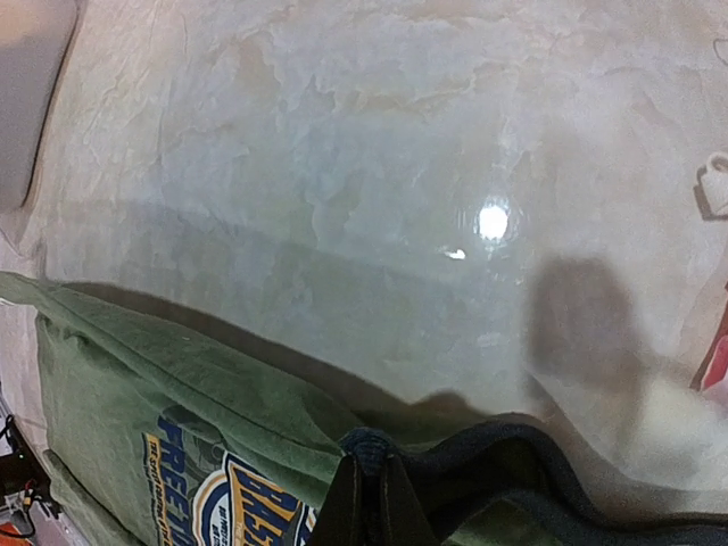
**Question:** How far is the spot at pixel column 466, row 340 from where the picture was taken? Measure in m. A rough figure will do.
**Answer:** 0.15 m

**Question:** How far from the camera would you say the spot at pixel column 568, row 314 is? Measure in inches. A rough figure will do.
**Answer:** 5 in

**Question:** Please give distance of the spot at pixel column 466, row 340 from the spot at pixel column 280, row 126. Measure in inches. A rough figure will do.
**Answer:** 5 in

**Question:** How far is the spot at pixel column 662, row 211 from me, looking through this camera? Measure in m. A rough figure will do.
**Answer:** 0.12 m

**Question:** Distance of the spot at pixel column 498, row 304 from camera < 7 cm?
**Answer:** No

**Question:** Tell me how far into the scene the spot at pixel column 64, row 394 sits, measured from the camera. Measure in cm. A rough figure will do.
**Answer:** 31 cm

